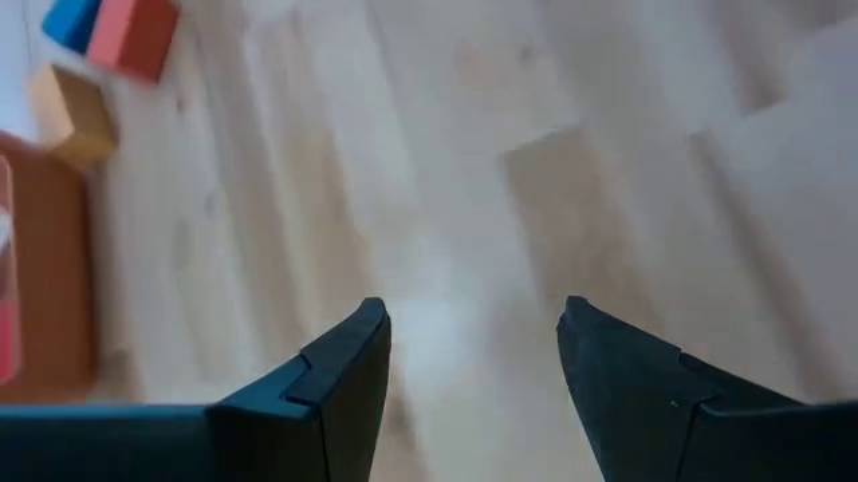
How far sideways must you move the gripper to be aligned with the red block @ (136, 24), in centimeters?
Left 20.7 centimetres.
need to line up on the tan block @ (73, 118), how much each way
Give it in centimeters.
Left 25.2 centimetres, up 3.7 centimetres.
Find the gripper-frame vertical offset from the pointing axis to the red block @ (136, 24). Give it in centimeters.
Up 9.6 centimetres.
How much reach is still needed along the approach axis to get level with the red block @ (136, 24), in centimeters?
About 21.9 centimetres.
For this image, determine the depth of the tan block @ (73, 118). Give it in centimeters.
About 28.7 centimetres.
